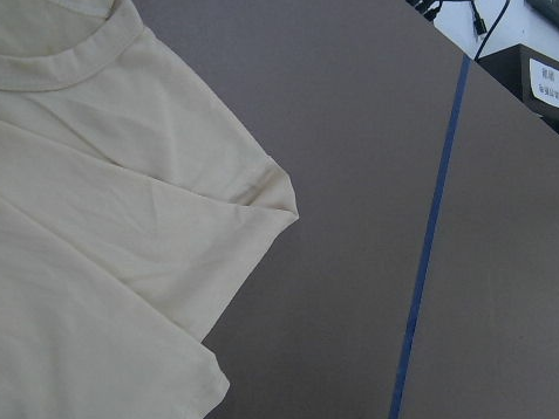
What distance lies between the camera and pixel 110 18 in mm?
315

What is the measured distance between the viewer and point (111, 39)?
1.034 ft

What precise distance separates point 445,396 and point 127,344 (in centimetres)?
29.3

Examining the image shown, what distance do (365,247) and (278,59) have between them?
15.7cm

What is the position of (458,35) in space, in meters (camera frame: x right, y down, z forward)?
(0.226, -0.220, 0.693)

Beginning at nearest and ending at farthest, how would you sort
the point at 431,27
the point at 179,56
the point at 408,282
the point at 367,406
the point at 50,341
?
the point at 50,341 → the point at 179,56 → the point at 367,406 → the point at 408,282 → the point at 431,27

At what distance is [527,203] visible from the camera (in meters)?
0.568

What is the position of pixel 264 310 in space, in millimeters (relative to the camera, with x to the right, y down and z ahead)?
(-10, 68, 364)

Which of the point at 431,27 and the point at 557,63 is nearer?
the point at 431,27

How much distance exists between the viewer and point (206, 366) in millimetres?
312

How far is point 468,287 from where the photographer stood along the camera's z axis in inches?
19.52

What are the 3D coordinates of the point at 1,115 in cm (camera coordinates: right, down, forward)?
(-14.4, -4.9, 27.8)

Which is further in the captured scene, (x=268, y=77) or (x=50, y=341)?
(x=268, y=77)

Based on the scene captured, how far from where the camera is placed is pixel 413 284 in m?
0.453

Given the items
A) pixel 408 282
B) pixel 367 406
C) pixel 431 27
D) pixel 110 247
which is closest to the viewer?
pixel 110 247

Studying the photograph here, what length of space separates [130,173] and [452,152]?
1.015ft

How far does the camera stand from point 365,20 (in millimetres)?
449

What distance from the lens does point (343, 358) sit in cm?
40.1

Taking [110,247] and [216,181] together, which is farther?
[216,181]

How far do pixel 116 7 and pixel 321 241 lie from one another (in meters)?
0.207

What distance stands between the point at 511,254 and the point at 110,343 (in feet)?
1.331

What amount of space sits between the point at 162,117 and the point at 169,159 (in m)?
0.026

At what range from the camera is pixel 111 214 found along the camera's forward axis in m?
0.305
